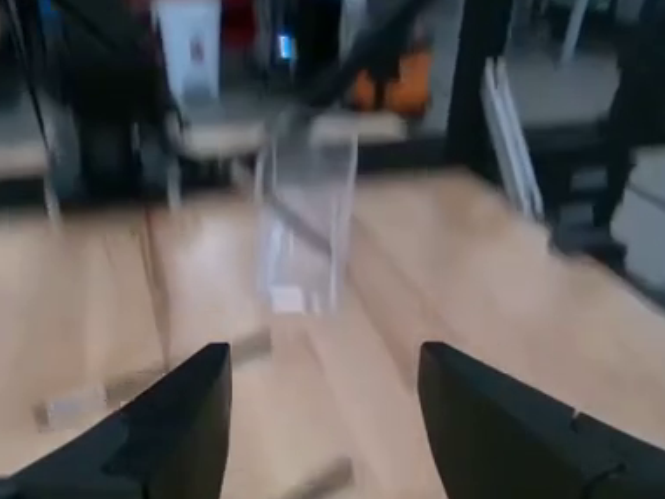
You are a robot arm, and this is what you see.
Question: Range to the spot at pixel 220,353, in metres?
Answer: 0.098 metres

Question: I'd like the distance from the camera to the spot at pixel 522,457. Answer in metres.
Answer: 0.072 metres

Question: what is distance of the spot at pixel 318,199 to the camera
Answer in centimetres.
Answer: 41.9 centimetres

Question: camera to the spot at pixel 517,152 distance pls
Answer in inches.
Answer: 22.0 inches

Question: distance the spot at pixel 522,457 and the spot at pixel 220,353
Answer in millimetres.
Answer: 51 millimetres

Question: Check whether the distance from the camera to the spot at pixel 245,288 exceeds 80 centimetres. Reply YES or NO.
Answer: NO

